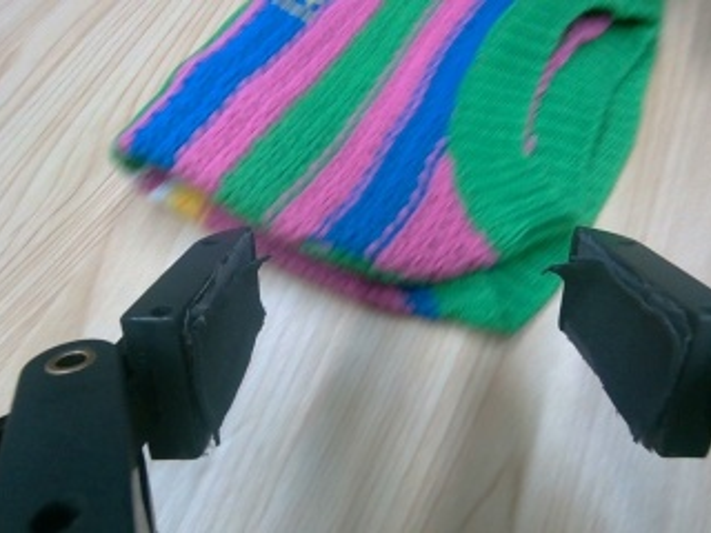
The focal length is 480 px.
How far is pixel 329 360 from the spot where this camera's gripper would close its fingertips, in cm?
3.2

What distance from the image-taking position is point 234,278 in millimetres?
91

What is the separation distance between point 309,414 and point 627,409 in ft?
0.242

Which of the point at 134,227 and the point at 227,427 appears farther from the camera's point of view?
the point at 134,227

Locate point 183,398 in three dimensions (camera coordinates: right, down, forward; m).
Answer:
(-0.026, 0.020, 0.073)

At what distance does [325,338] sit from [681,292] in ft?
0.280

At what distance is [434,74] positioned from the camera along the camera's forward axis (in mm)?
152

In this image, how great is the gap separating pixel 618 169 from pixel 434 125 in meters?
0.058

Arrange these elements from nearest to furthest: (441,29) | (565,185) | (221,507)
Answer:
(221,507)
(565,185)
(441,29)

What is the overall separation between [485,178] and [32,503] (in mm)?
119

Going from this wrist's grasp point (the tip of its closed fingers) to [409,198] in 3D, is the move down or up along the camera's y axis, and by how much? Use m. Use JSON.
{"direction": "up", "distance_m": 0.026}

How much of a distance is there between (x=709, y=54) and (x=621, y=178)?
6.8 cm

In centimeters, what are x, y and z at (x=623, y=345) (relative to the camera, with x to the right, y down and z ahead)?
(4.6, 1.4, 8.0)

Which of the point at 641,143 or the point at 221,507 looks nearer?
the point at 221,507

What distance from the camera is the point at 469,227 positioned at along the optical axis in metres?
0.127

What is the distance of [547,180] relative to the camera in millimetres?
130

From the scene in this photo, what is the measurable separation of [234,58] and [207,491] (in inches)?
4.95

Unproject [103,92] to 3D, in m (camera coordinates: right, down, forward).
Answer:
(-0.096, -0.066, 0.187)

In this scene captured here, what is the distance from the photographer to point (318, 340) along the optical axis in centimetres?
13.2

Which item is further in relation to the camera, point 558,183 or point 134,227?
point 134,227

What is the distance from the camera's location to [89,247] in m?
0.155

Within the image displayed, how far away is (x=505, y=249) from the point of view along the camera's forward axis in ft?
0.405

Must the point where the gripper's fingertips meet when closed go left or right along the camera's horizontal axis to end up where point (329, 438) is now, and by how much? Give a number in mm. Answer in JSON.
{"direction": "left", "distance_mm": 21}

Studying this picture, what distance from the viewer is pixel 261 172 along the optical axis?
138 mm

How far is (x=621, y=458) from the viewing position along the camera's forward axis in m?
0.112

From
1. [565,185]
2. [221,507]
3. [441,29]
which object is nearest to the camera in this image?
[221,507]

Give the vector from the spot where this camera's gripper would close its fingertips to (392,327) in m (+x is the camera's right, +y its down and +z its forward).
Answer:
(-0.005, 0.009, 0.018)
